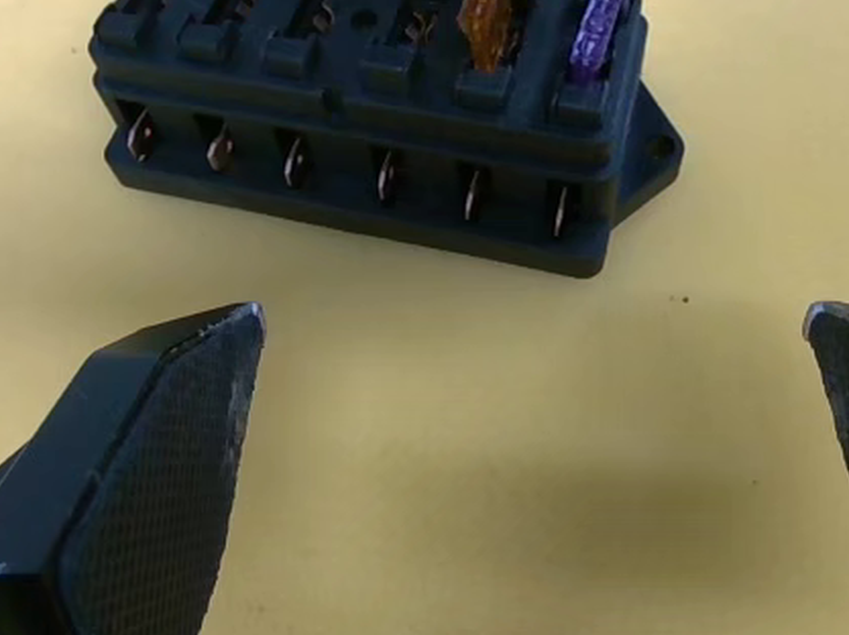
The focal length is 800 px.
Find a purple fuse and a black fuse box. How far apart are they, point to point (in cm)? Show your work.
Purple fuse: pixel (591, 49), depth ~ 11.8 cm
Black fuse box: pixel (284, 76), depth ~ 12.6 cm
Gap across the image ~ 4.7 cm
Depth gap = 12.6 - 11.8 = 0.8 cm
Straight-line distance = sqrt(gap across the image**2 + depth gap**2) = sqrt(4.7**2 + 0.8**2) = 4.8 cm
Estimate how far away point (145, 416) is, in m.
0.069
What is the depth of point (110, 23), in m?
0.129
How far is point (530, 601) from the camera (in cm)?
11.3
